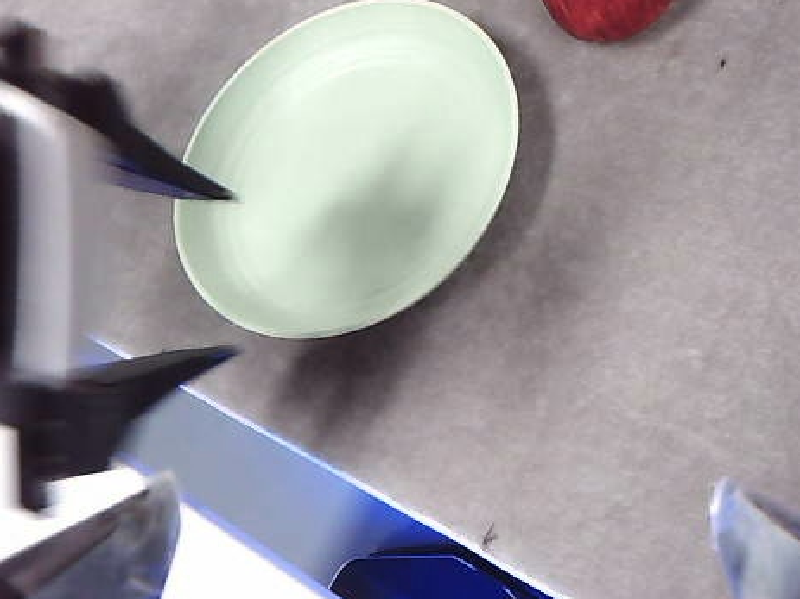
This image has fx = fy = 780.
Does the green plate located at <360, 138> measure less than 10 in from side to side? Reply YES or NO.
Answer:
YES.
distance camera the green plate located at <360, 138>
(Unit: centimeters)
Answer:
44.0 cm.
